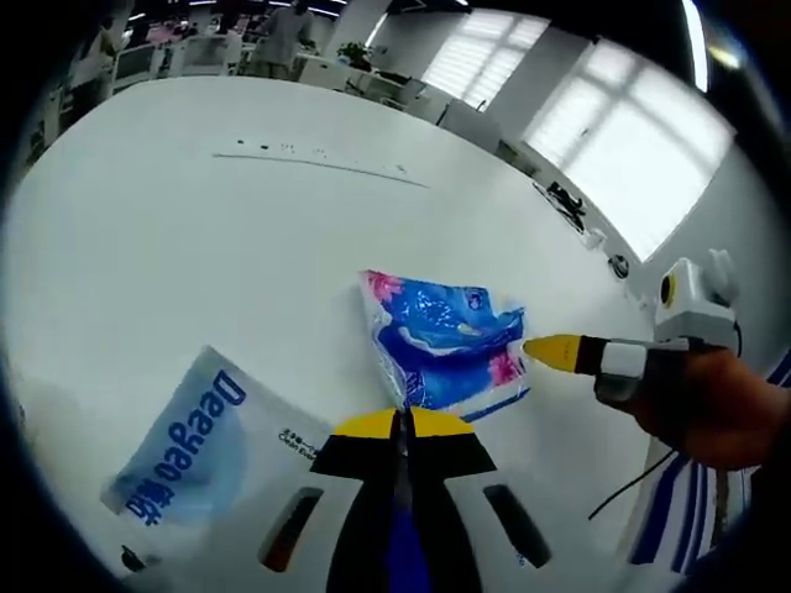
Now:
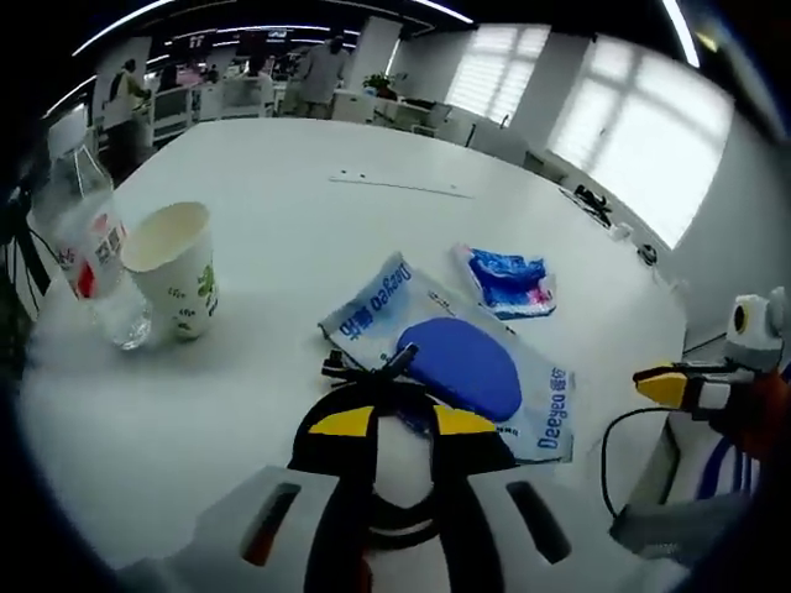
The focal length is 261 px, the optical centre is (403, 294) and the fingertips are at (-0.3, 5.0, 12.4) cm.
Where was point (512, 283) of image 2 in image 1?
[463, 359]
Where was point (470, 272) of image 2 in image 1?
[382, 351]
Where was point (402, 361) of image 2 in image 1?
out of view
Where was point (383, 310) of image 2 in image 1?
[189, 476]
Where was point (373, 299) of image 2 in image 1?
[159, 467]
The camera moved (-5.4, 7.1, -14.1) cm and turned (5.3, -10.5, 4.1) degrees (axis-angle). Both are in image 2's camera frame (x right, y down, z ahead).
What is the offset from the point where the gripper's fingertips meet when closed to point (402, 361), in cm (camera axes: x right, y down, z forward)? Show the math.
In image 1: out of view, so can't triangulate
Depth by eye ≈ 16.5 cm
Right of the camera = (x − centre x) × depth / focal length = (402 − 403) × 16.5 / 261 = -0.1 cm
Down from the camera = (y − centre y) × depth / focal length = (361 − 294) × 16.5 / 261 = 4.2 cm
Offset = (right, down, depth) − fingertips = (-0.1, 4.2, 16.5) − (-0.3, 5.0, 12.4) = (0.2, -0.8, 4.1) cm
Between the fingers? no
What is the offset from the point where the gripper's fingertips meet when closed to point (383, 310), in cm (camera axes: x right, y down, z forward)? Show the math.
In image 1: (189, 476)
Lens distortion: too large to triangulate
Depth by eye ≈ 20.7 cm
Right of the camera = (x − centre x) × depth / focal length = (383 − 403) × 20.7 / 261 = -1.6 cm
Down from the camera = (y − centre y) × depth / focal length = (310 − 294) × 20.7 / 261 = 1.3 cm
Offset = (right, down, depth) − fingertips = (-1.6, 1.3, 20.7) − (-0.3, 5.0, 12.4) = (-1.3, -3.7, 8.3) cm
Between the fingers? no
